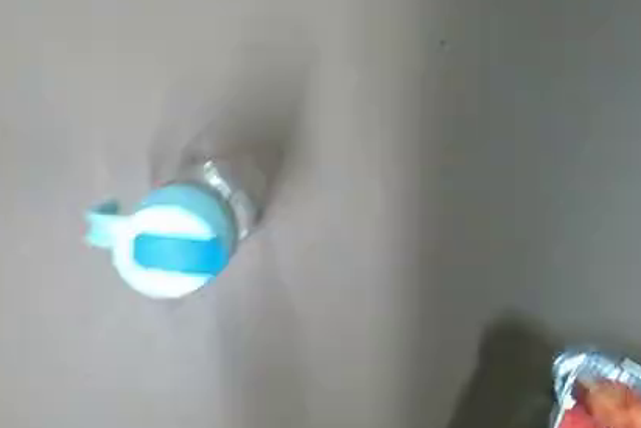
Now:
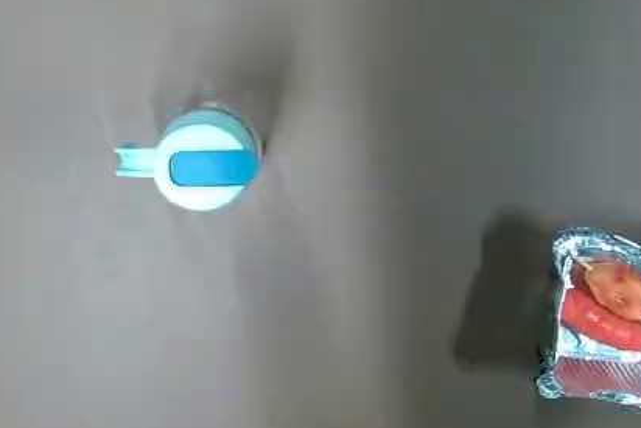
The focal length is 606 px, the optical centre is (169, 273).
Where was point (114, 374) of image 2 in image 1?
[79, 426]
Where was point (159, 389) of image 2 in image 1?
out of view
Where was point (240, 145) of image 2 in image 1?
[212, 232]
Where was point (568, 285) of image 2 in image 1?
[567, 405]
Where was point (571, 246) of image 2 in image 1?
[575, 366]
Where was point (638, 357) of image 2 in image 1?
out of view
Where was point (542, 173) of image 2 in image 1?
[552, 281]
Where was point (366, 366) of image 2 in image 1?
out of view
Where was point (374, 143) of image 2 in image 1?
[375, 227]
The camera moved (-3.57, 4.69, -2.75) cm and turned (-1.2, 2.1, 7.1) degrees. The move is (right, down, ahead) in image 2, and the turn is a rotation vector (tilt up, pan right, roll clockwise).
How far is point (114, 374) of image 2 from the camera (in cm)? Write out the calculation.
Match in image 1: (79, 426)
Lens distortion: small
With the camera's turn undone = (79, 426) rotated by (1.2, -2.1, -7.1) degrees = (76, 425)
Disparity in y = 425 − 374 = 51 px
Pixels from centre = 425 − 273 = 152 px
Depth = (focal length × move down − pixels from centre × move ahead) / disparity = (606 × 4.69 − 152 × (-2.75)) / 51 = (2842.14 − (-418)) / 51 = 3260.14 / 51 = 63.9 cm
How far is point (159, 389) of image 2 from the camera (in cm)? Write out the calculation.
Match in image 1: out of view, so can't triangulate
Depth by eye ≈ 63.5 cm
